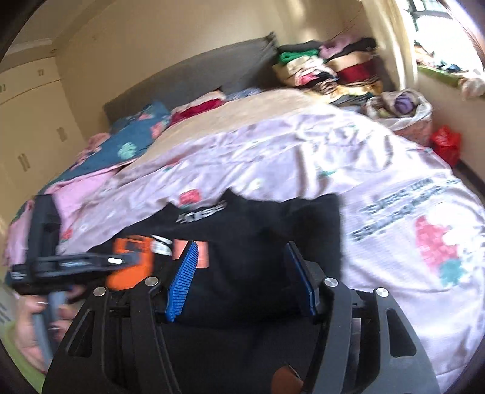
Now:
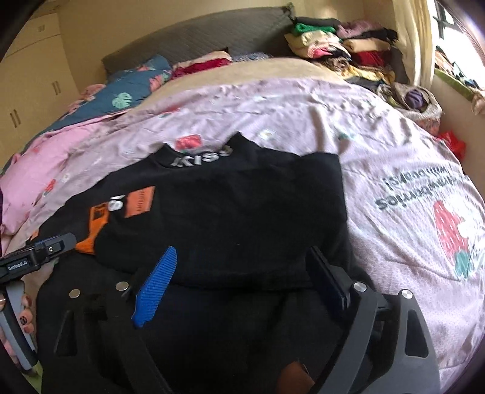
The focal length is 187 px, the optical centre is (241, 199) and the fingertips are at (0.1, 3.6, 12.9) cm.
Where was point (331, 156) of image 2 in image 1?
[310, 200]
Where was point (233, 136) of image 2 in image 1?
[226, 190]
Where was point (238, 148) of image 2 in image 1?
[231, 202]
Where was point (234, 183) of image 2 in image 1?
[228, 234]
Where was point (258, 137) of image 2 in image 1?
[248, 188]
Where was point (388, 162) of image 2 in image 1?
[368, 191]
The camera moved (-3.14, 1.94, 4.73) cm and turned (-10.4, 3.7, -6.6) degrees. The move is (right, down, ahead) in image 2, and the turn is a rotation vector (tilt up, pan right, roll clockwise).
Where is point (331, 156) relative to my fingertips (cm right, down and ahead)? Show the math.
Match in image 1: (310, 200)
Lens distortion: too large to triangulate
Depth by eye ~ 21.0 cm
Right of the camera ~ 11.4 cm
Down from the camera ~ -5.4 cm
From the fingertips = (right, down, depth) - fingertips = (11.4, -5.4, 21.0) - (0.1, 3.6, 12.9) = (11.3, -9.0, 8.1) cm
Between the fingers? no
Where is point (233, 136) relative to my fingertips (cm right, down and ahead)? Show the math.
Match in image 1: (226, 190)
Lens distortion: too large to triangulate
Depth by eye ~ 26.9 cm
Right of the camera ~ -1.1 cm
Down from the camera ~ -9.4 cm
From the fingertips = (right, down, depth) - fingertips = (-1.1, -9.4, 26.9) - (0.1, 3.6, 12.9) = (-1.2, -13.0, 14.0) cm
Between the fingers? no
